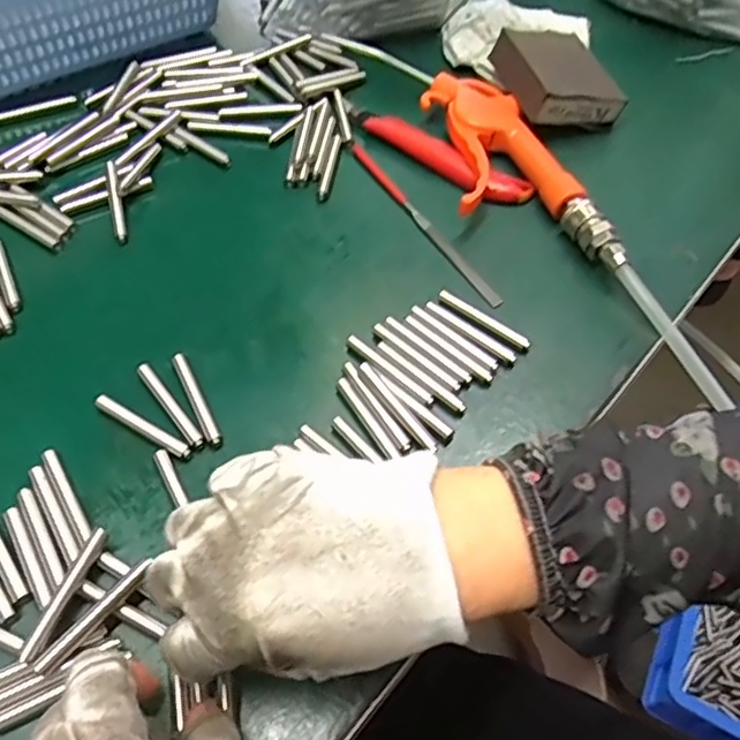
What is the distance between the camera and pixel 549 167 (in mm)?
428

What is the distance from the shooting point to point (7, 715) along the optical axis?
10.66 inches

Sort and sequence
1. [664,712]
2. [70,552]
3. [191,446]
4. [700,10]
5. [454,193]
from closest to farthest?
[70,552]
[191,446]
[454,193]
[700,10]
[664,712]

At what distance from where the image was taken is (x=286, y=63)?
0.522 meters

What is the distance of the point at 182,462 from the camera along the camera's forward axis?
1.101 feet

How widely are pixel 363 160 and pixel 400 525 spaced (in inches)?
11.75

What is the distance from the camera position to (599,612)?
22.5 cm

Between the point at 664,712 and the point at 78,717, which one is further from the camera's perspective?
the point at 664,712

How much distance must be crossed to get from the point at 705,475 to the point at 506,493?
0.068 meters

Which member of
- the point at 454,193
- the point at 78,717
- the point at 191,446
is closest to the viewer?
the point at 78,717

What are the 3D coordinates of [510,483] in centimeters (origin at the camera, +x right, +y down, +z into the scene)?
(5.0, 4.1, 24.5)

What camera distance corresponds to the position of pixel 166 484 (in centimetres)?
32.7

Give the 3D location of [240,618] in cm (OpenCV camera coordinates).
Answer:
(-4.2, 8.0, 22.2)

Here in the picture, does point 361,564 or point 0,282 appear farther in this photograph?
point 0,282

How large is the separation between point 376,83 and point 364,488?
37.1 centimetres

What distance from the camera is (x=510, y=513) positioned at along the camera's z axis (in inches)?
9.32

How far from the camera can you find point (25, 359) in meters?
0.371

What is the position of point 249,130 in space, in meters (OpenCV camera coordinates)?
(-0.084, -0.166, 0.476)

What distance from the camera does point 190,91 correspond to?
0.492 metres

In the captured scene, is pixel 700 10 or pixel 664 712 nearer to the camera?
pixel 700 10

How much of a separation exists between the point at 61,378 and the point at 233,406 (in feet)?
0.311

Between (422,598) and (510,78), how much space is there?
37.8 cm

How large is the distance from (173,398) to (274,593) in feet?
0.516
